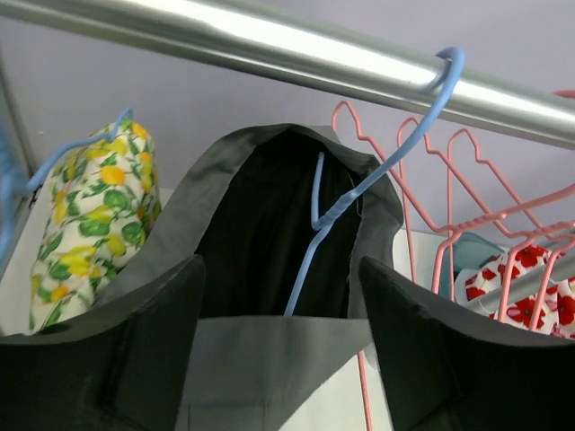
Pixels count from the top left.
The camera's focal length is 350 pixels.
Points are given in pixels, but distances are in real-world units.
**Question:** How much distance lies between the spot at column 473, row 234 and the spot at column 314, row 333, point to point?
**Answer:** The real-world distance between the spot at column 473, row 234 and the spot at column 314, row 333 is approximately 0.768 metres.

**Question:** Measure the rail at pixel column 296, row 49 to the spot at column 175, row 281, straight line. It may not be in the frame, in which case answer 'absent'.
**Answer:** Straight-line distance, the rail at pixel column 296, row 49 to the spot at column 175, row 281: 0.081 metres.

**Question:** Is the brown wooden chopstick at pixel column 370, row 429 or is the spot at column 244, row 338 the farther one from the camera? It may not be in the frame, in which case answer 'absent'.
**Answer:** absent

